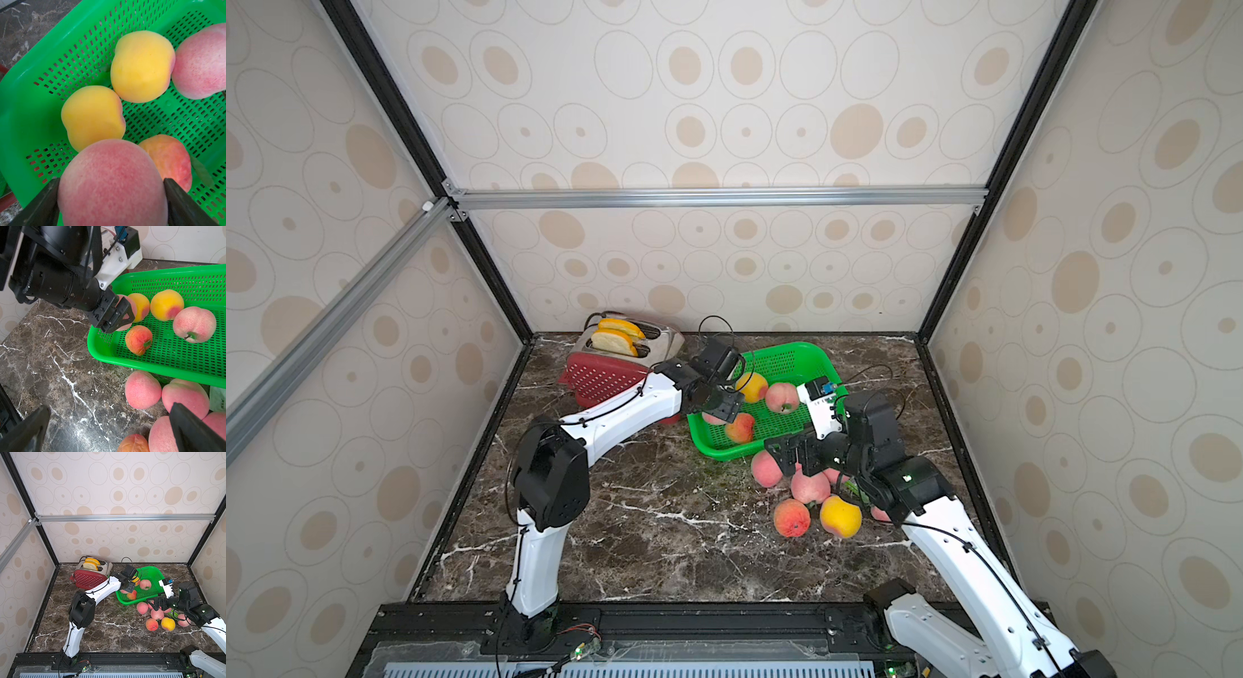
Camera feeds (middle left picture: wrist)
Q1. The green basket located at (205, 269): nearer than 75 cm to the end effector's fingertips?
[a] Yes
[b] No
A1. [a]

